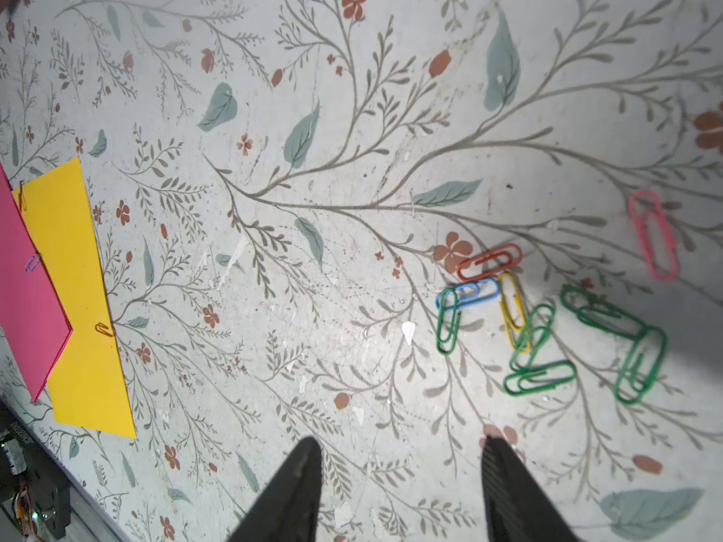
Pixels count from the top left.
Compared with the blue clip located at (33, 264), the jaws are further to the right in the image.
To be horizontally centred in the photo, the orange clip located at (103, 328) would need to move right.
